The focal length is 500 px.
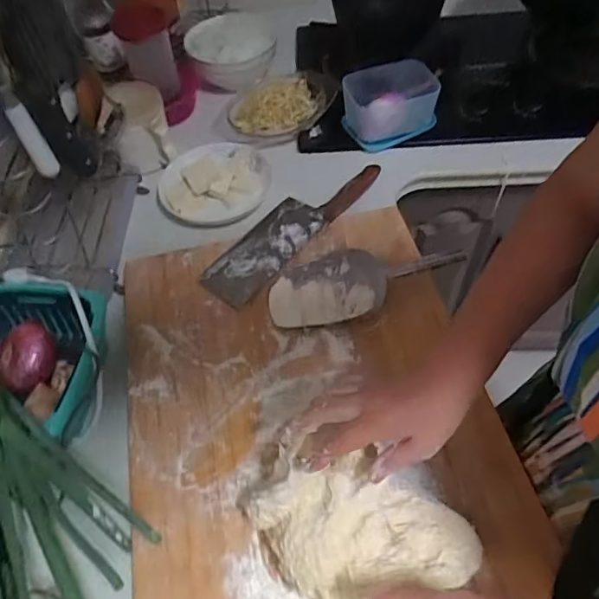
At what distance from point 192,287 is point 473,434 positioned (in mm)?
406

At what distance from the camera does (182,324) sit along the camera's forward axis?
2.155 ft

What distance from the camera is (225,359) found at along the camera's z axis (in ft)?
2.05

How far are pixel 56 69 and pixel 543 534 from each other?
0.69 metres

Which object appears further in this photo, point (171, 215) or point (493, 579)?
point (171, 215)

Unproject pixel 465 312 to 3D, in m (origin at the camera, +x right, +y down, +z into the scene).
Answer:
(0.130, 0.011, 0.396)

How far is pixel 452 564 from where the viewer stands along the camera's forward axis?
1.379 ft

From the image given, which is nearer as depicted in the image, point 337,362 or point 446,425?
point 446,425

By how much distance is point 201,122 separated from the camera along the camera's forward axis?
109.3cm

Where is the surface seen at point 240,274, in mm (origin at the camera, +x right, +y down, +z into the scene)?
(-82, -34, 696)

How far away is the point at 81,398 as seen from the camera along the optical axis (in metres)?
0.56

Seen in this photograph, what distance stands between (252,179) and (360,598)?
638mm

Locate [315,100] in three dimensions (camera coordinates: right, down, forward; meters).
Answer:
(0.029, -0.356, 0.902)

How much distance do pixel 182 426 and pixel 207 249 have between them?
0.872 ft

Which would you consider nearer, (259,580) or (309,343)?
(259,580)

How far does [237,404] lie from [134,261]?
26.1 cm

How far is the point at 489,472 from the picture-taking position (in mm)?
496

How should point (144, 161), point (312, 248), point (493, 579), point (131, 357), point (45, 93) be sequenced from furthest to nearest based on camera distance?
point (144, 161) → point (312, 248) → point (131, 357) → point (45, 93) → point (493, 579)

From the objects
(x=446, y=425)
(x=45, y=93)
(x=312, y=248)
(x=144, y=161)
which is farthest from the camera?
(x=144, y=161)

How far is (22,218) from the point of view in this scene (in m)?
0.62

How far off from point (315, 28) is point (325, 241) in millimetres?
531

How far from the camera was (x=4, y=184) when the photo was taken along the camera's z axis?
1.901 feet

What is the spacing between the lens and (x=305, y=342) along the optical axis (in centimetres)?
63.0
